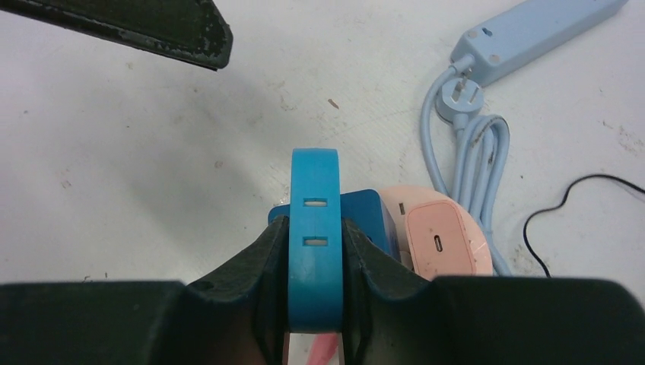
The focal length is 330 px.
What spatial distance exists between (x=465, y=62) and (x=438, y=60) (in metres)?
0.03

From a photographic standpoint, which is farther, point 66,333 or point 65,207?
point 65,207

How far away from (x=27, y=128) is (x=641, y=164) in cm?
51.9

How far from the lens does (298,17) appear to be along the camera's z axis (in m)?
0.32

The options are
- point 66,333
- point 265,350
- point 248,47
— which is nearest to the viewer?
point 66,333

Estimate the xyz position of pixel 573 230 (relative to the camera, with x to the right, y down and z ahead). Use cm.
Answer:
(19.3, 3.7, 24.8)

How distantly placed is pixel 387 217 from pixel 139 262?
0.19m

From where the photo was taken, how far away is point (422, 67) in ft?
0.98

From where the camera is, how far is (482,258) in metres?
0.17

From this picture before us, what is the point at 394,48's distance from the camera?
11.99 inches

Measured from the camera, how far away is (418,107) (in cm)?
28.5

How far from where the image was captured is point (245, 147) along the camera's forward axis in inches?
10.88

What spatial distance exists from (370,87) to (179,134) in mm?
172

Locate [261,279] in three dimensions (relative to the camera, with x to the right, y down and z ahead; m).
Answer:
(-0.014, 0.023, 0.078)

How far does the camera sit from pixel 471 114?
0.27 m

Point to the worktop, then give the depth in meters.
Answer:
(115, 137), 0.283 meters

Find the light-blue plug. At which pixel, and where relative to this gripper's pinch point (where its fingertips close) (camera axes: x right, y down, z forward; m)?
(460, 102), offset (0.116, -0.082, 0.115)

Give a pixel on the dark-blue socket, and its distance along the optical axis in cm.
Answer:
(374, 214), 15.6 cm

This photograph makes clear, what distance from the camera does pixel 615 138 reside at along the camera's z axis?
0.27 meters

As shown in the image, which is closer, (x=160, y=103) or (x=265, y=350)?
(x=265, y=350)
